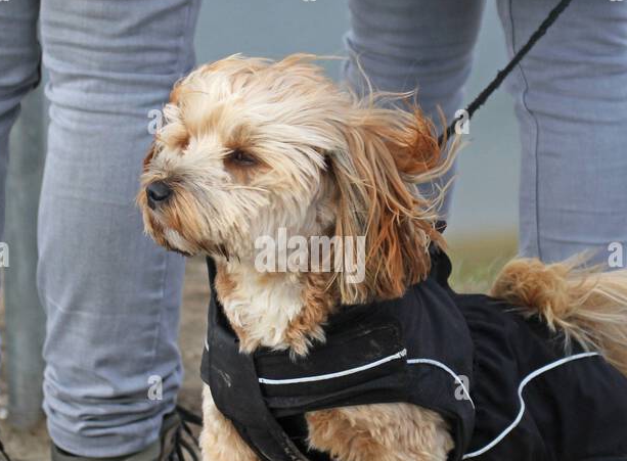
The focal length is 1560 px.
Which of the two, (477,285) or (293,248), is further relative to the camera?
(477,285)

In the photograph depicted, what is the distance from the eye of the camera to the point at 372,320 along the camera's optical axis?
7.87ft

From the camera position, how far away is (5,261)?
4.05 m

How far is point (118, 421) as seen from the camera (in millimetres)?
3007

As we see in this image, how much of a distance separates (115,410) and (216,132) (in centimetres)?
77

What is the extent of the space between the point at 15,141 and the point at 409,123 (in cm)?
193

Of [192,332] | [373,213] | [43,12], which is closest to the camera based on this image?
[373,213]

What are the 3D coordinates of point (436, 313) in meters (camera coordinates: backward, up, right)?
(-2.48, -0.13, 0.20)

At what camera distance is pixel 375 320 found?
94.4 inches

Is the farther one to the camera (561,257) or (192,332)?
(192,332)

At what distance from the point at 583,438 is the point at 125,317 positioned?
0.87 metres

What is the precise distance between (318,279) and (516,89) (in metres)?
0.79

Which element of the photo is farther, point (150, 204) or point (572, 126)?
point (572, 126)

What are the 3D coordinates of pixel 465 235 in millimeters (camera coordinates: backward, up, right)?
(-5346, -18, 522)

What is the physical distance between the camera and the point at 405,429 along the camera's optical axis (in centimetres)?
240

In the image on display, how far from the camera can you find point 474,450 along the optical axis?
2566mm

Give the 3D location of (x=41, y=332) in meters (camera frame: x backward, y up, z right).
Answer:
(-4.34, -0.29, -0.76)

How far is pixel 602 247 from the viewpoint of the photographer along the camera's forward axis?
298 cm

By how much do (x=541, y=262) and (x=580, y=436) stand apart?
0.39 metres

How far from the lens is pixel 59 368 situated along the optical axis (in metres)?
2.97

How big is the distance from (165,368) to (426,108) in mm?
761

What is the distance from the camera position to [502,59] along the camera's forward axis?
201 inches

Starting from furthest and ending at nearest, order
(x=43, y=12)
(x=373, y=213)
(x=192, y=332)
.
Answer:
(x=192, y=332) → (x=43, y=12) → (x=373, y=213)
